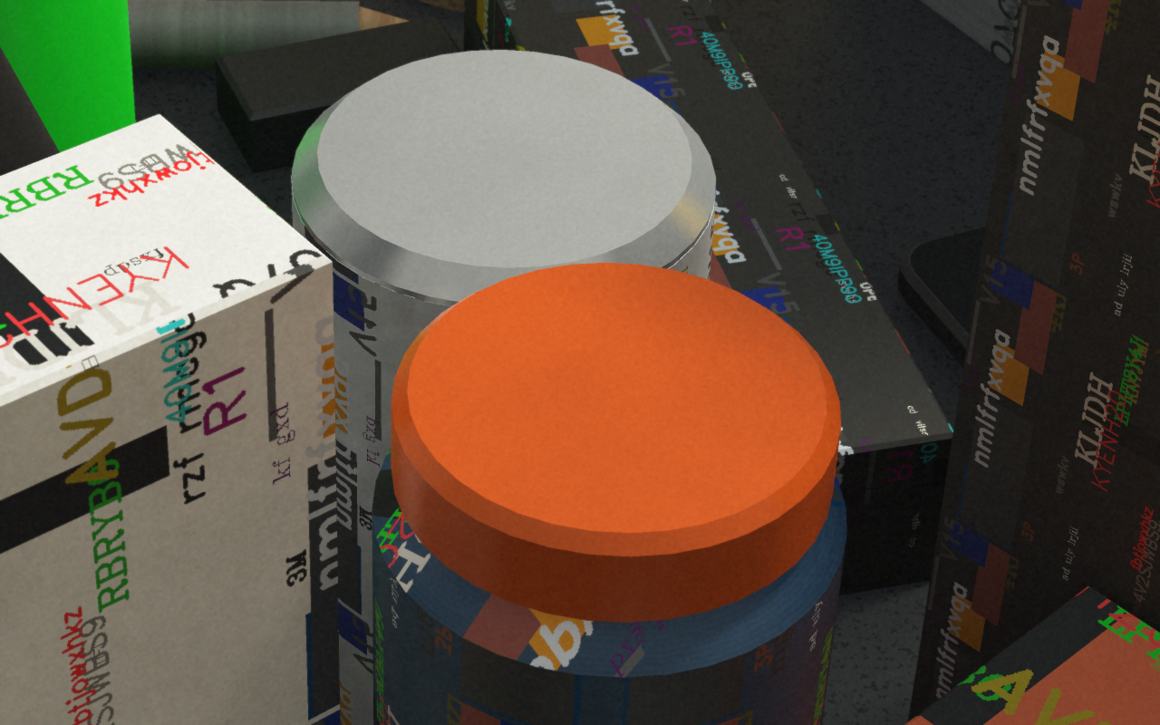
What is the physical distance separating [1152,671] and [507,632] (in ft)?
0.408

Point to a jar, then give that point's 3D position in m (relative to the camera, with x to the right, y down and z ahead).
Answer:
[607, 509], at (0.003, 0.018, 0.360)

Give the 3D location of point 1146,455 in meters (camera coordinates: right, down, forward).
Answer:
(0.084, 0.014, 0.443)

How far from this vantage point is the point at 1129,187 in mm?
422

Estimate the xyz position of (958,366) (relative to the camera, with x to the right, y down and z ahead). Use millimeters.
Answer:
(79, 1, 618)

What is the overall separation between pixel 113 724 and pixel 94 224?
2.45 inches

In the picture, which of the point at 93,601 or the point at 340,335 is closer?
the point at 93,601

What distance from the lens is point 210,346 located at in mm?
338

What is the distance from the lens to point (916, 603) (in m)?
0.563

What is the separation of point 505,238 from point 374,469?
0.047 meters

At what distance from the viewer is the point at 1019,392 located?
456 millimetres

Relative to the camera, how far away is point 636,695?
0.369 m

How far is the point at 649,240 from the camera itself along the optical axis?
0.446 m

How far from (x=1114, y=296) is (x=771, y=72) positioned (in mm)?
275

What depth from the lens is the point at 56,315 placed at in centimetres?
33.3

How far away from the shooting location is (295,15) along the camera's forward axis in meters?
0.683

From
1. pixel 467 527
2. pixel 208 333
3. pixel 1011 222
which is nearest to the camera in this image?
pixel 208 333

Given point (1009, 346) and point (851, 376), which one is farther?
point (851, 376)
